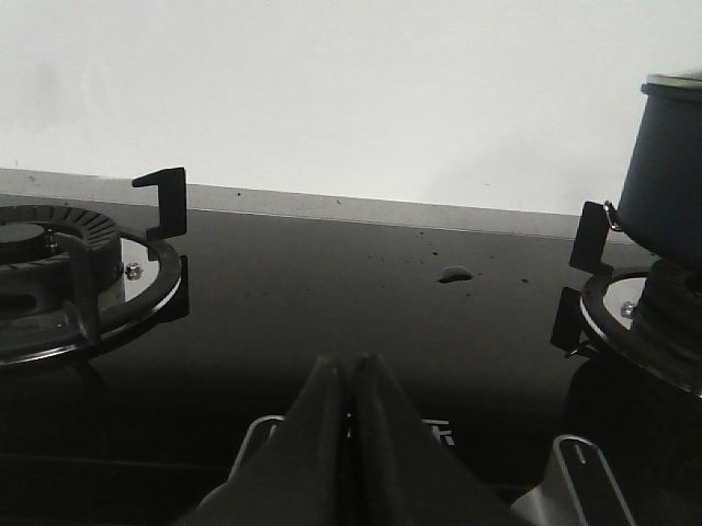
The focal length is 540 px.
In this picture, how far from the camera is the point at (460,109)? Report lengths in centimeters.
Roughly 53.5 cm
In this picture, how far from the camera is the point at (668,132)? Report lengths in centimeters.
Roughly 28.2 cm
In this picture, how far from the camera is the point at (397,393)? Report lengths in centimeters.
Roughly 9.3 cm
In this picture, how far from the camera is the point at (362,163)? Report lengths in centimeters.
Roughly 55.5 cm
In this picture, how far from the camera is the point at (156,498)? Report lengths in centimeters.
Roughly 19.8 cm
In this picture, how far from the camera is the point at (638,92)? Report lengths in centimeters.
Roughly 53.2 cm
From where this photo was taken, how far away is the point at (654,140)? Report lengths in centimeters.
Roughly 29.4 cm
What is the distance between the point at (362,163) and the point at (156,498), measured point to point? Report lengths in centimeters.
Roughly 40.5 cm
